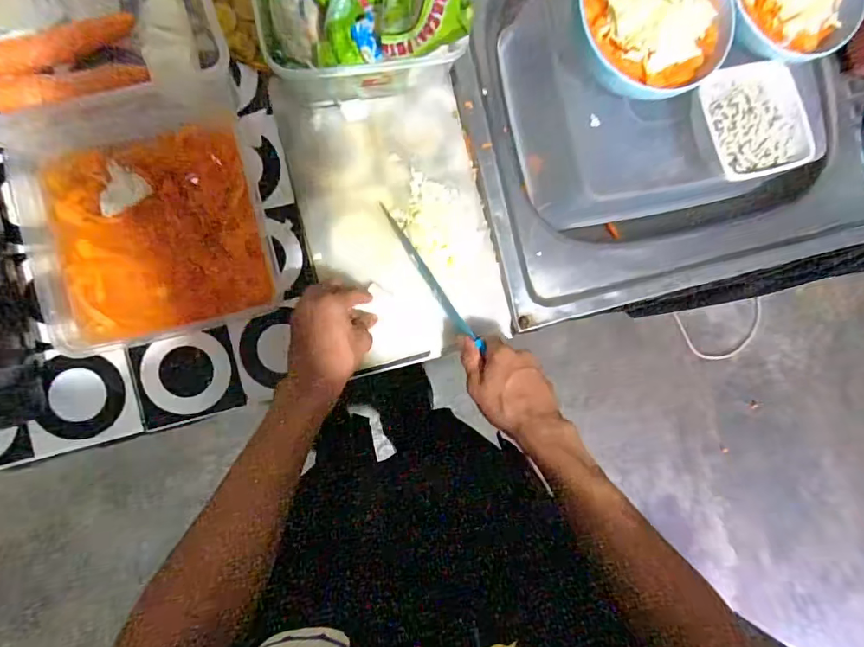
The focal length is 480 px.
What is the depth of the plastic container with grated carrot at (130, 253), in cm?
46.5
